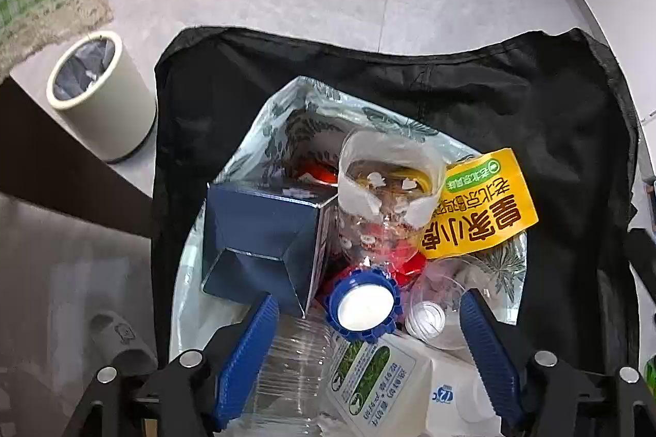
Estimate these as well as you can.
Between the white milk carton and the blue-capped lid, the lens is nearest to the white milk carton.
Edge to edge, the blue-capped lid spans 5.0 cm.
Taking depth into account, the yellow snack packet located at (487, 205) and the blue-capped lid located at (364, 306) are 10.5 cm apart.
